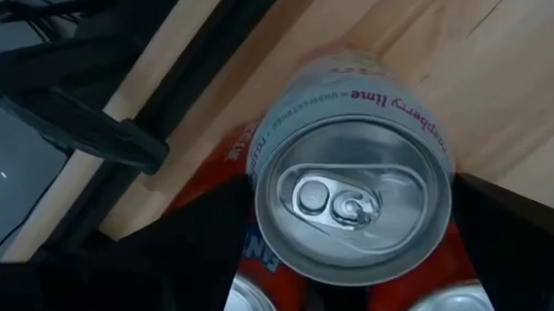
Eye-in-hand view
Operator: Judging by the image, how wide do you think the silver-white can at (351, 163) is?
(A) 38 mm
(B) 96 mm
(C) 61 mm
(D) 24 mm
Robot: (C)
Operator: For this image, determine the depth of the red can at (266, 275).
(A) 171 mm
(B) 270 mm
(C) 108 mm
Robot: (C)
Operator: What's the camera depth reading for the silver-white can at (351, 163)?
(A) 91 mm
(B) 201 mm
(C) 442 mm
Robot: (A)
